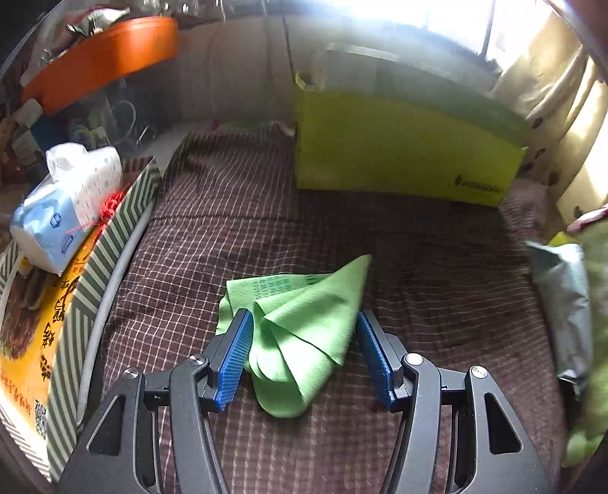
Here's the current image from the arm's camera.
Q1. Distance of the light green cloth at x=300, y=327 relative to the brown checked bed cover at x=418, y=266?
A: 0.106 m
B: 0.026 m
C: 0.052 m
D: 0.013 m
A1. A

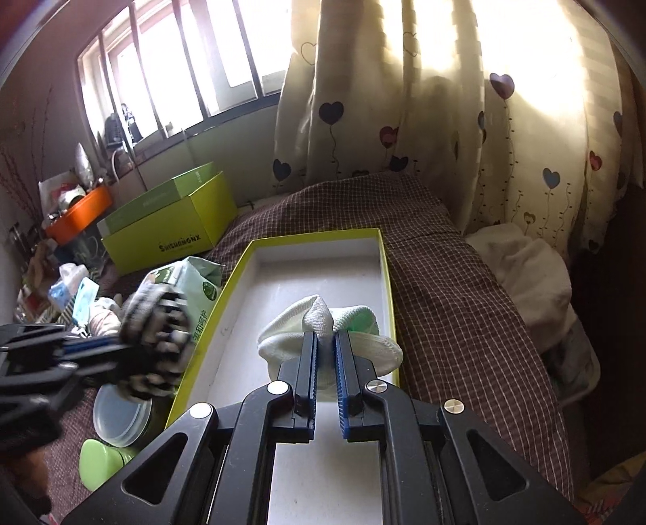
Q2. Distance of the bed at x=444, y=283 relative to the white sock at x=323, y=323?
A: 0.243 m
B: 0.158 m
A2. B

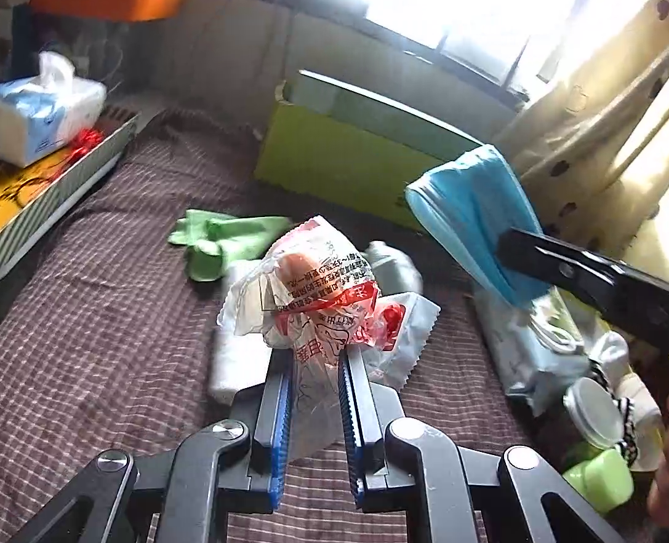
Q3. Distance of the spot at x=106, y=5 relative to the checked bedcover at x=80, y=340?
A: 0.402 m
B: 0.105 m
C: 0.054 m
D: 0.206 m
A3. A

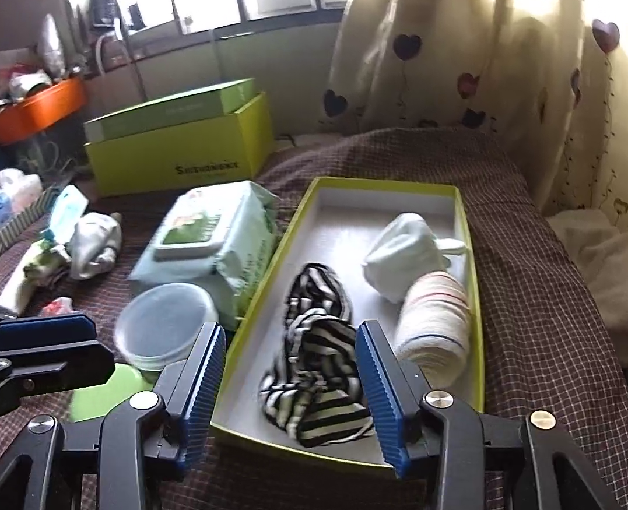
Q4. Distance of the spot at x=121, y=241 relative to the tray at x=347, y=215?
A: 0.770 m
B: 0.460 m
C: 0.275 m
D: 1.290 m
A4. C

